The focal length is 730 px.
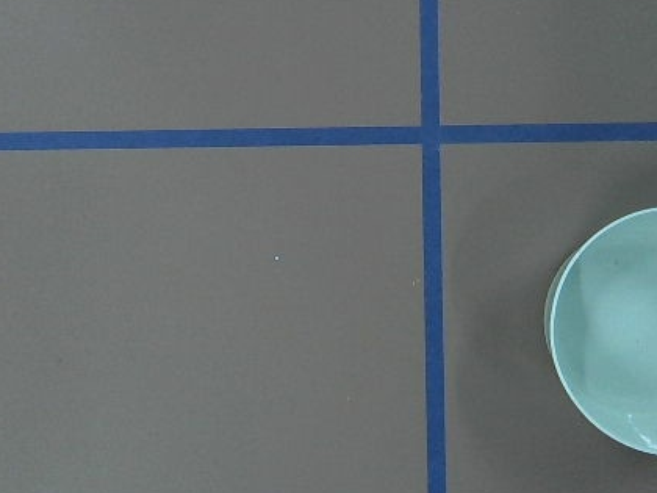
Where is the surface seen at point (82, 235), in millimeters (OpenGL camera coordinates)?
(-138, 6, -400)

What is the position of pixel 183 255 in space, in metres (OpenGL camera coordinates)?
(-0.081, -0.005, -0.402)

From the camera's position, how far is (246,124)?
0.401m

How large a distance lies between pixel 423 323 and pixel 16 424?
23.4cm

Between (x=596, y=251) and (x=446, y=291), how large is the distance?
84mm

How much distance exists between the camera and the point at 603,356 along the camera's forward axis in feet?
1.334

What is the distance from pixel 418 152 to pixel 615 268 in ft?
0.405

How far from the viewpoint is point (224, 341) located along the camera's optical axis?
40.3 centimetres

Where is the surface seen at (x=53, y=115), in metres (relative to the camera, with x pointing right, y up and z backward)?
(-0.154, 0.074, -0.398)

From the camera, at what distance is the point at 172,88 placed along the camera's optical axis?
400mm

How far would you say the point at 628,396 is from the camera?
1.329 feet

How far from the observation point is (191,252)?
0.402 metres

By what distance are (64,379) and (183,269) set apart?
9.0 centimetres

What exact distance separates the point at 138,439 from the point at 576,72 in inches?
12.47

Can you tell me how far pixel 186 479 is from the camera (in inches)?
15.92

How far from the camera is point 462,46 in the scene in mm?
405

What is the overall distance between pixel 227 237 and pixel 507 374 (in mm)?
172

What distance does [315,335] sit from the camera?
1.328 ft
